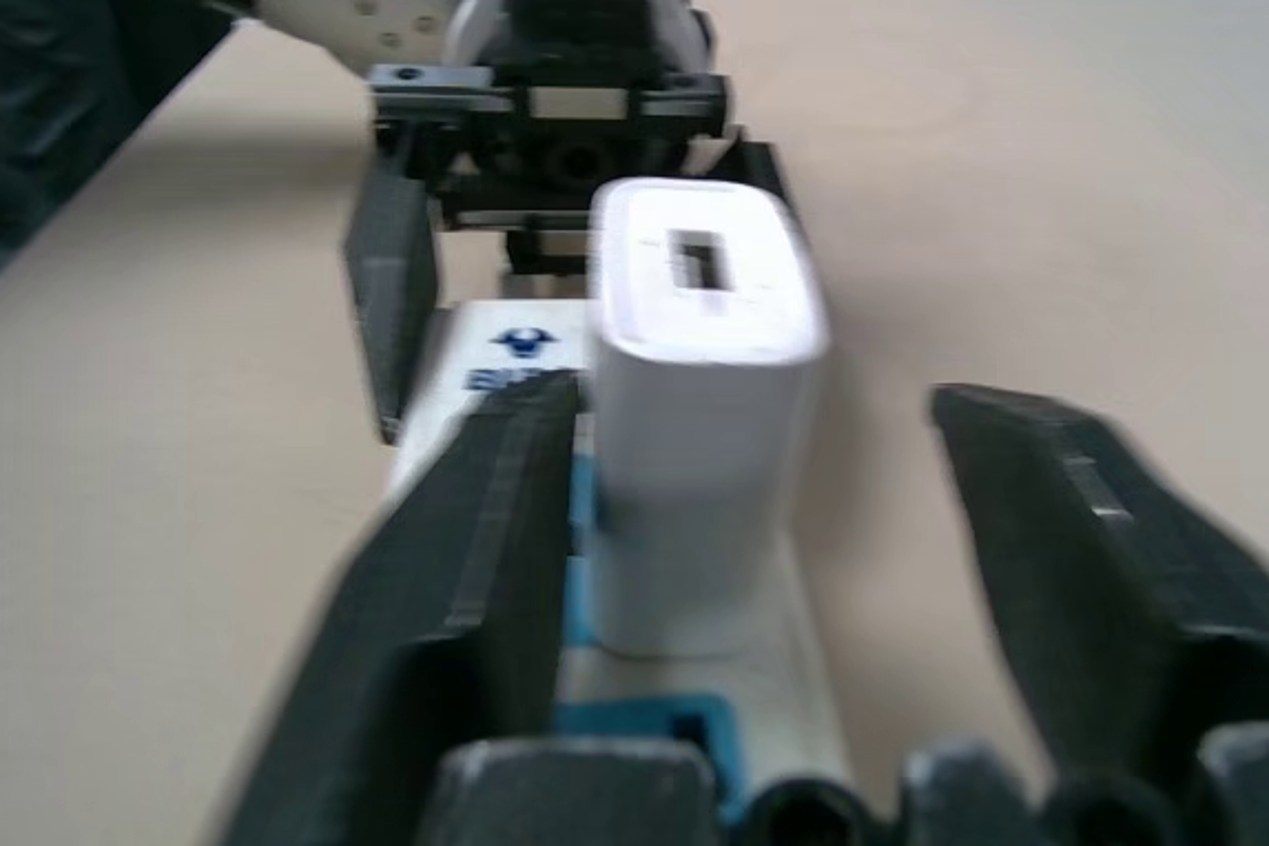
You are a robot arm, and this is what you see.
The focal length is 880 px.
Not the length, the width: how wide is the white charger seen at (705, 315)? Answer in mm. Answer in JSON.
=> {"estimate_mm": 25}
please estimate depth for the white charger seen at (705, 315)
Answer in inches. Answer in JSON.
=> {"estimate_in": 4.0}
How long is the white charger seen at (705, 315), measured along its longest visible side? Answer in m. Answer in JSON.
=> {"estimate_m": 0.067}
